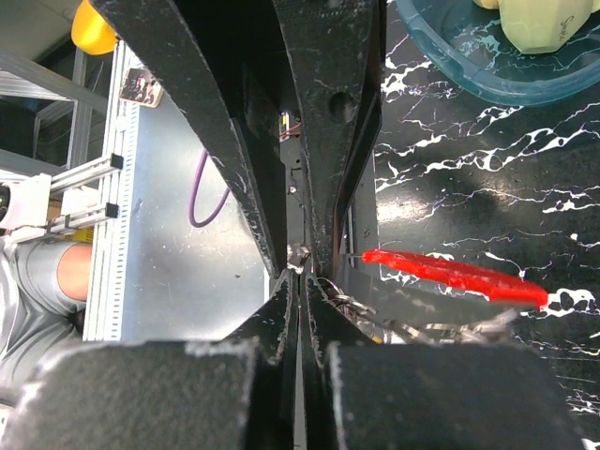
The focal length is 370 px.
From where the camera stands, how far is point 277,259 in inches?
5.87

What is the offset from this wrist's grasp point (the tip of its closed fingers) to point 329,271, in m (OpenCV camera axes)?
(0.012, -0.002, -0.001)

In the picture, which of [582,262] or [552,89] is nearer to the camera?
[552,89]

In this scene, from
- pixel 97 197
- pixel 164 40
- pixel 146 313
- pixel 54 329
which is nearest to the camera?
pixel 164 40

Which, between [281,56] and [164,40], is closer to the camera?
[164,40]

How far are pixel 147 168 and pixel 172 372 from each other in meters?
0.764

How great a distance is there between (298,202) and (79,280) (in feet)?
1.984

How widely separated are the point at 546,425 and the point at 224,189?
0.597 metres

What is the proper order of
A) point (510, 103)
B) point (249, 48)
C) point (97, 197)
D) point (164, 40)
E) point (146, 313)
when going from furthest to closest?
point (97, 197) → point (146, 313) → point (510, 103) → point (249, 48) → point (164, 40)

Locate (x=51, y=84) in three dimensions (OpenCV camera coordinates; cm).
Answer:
(-144.0, -82.2, 206.8)

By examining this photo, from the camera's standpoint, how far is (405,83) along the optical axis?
1.540ft

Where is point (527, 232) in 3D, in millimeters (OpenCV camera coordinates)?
(228, 3, 371)

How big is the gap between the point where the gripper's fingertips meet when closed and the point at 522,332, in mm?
312

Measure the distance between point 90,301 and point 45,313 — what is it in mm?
290

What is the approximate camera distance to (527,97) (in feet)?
1.040

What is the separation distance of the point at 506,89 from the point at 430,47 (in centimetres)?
9.4

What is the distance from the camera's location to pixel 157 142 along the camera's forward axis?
2.374 ft

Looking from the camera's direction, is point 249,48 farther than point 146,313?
No

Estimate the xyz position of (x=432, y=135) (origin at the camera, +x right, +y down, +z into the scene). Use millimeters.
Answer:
(155, -112, 439)

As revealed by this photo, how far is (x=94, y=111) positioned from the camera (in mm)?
2293

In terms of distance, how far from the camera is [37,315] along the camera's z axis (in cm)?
91.0

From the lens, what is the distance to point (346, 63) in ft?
0.311

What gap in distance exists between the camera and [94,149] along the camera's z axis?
2234 millimetres

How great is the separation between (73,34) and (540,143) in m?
2.594

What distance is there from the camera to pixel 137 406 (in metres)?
0.031

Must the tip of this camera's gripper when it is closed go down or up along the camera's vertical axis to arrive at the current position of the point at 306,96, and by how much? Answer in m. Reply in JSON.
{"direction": "up", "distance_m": 0.056}

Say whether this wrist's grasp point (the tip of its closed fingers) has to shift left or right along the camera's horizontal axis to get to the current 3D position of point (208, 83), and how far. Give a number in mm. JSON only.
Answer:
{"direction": "left", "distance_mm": 25}
